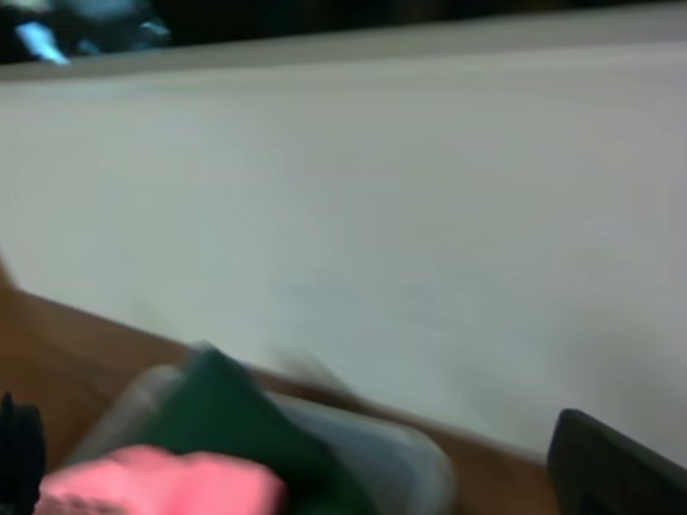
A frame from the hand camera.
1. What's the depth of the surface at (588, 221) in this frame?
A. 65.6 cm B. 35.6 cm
B. 35.6 cm
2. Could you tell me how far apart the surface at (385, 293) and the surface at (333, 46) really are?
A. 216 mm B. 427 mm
A. 216 mm
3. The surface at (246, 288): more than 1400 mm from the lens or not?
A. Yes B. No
B. No
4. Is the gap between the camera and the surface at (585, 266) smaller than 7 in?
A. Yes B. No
B. No
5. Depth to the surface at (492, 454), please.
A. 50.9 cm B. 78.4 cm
A. 50.9 cm
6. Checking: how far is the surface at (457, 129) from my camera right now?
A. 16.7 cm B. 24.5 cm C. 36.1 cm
C. 36.1 cm
